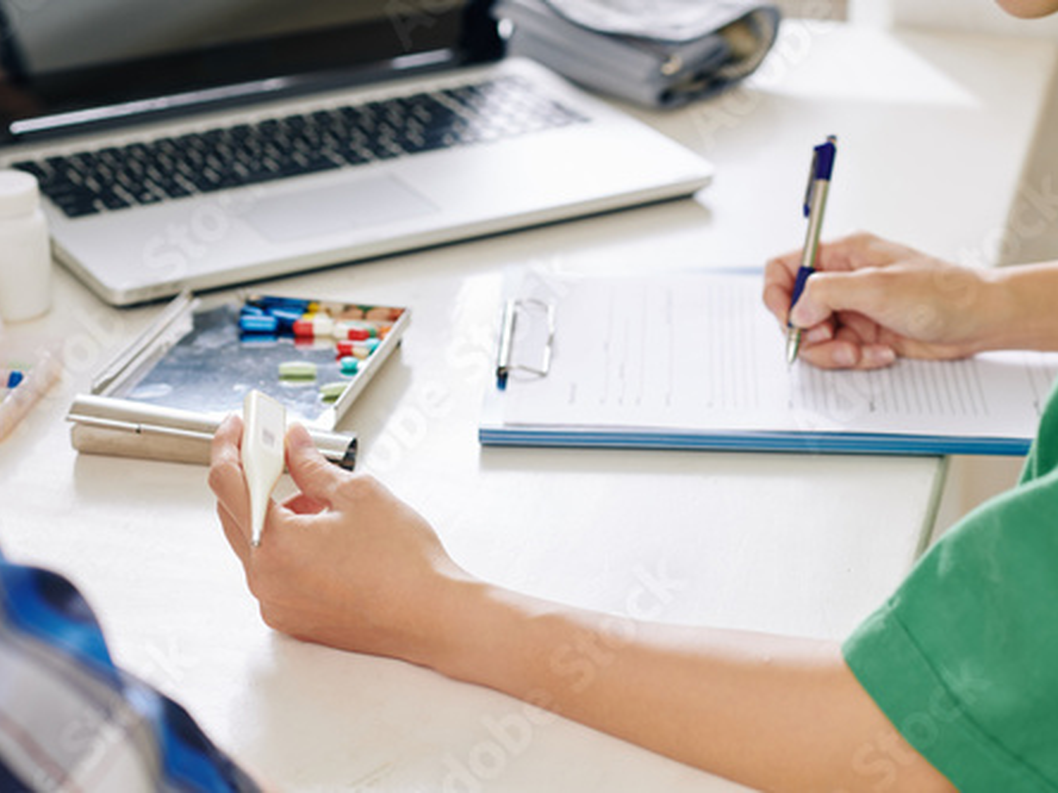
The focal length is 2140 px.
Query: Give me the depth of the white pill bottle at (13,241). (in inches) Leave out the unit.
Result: 43.6
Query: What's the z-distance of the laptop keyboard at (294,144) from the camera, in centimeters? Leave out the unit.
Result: 129.0
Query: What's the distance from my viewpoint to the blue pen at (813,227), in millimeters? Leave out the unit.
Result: 1105
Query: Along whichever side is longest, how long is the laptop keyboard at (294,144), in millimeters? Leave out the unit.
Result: 327
